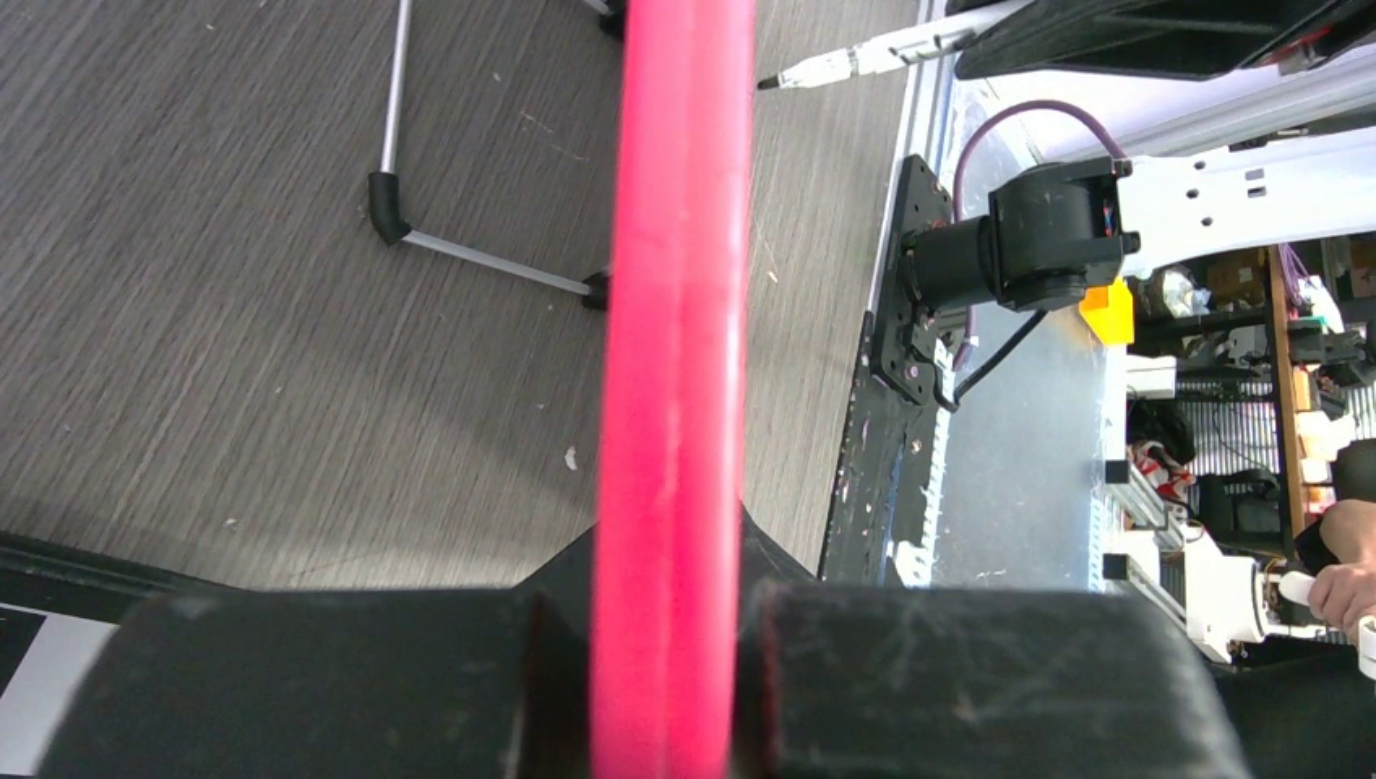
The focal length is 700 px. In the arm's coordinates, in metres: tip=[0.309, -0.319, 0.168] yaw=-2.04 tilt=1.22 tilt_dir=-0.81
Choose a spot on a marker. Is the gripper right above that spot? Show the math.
Marker: pixel (914, 44)
Spot straight below the gripper: (404, 506)
Gap right in the picture ≈ 0.070 m
Gap up in the picture ≈ 0.128 m
Picture right, in the arm's axes = (cos(yaw), sin(yaw)) = (cos(-2.04), sin(-2.04)) = (-0.452, -0.892)
Picture up, in the arm's axes = (-sin(yaw), cos(yaw)) = (0.892, -0.452)
Move = gap right × picture right + gap up × picture up = 0.070 × (-0.452, -0.892) + 0.128 × (0.892, -0.452) = (0.083, -0.120) m
Target = tip + move = (0.309, -0.319) + (0.083, -0.120) = (0.392, -0.439) m
Length of the move = √(0.083² + (-0.120)²) = 0.146 m
Lined up (within 0.02 m)? 0.146 ≥ 0.02, so no
